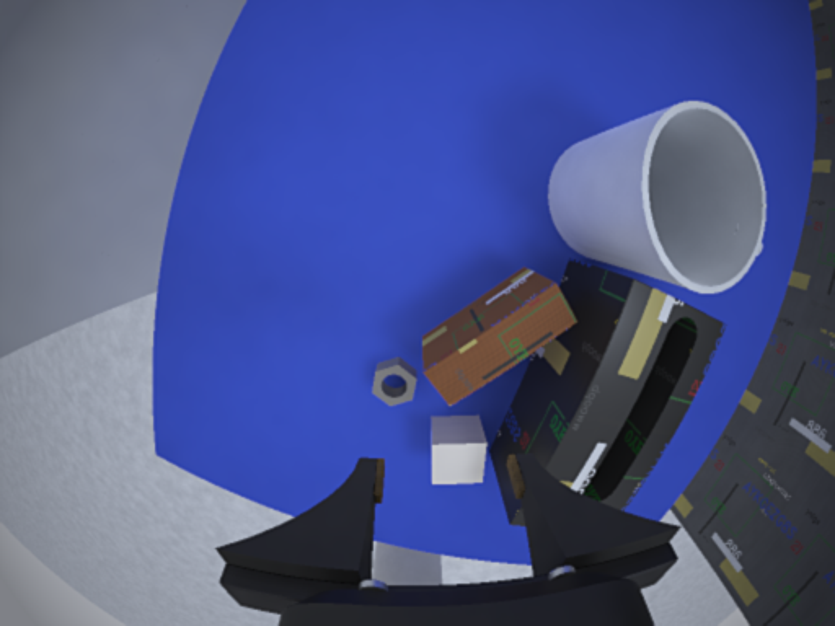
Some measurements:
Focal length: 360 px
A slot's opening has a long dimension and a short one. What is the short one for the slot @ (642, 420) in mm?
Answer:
roughly 23 millimetres
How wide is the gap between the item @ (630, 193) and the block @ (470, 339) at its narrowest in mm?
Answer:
roughly 31 millimetres
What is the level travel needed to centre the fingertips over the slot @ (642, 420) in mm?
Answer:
roughly 113 millimetres
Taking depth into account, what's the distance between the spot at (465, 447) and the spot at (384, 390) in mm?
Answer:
roughly 62 millimetres
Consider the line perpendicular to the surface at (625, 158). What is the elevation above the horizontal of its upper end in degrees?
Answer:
roughly 0°
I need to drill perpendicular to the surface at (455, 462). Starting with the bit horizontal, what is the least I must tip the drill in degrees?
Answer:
roughly 90°
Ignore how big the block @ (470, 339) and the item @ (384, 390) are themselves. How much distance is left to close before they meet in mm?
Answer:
roughly 16 millimetres
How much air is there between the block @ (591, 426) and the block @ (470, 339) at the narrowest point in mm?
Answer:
roughly 9 millimetres
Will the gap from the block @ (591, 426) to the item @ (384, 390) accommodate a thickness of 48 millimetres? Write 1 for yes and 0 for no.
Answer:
1
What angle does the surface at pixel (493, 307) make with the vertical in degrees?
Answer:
roughly 0°
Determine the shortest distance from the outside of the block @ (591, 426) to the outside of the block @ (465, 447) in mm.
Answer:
roughly 10 millimetres
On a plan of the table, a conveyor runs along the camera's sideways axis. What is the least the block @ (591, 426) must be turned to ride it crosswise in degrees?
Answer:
roughly 17°
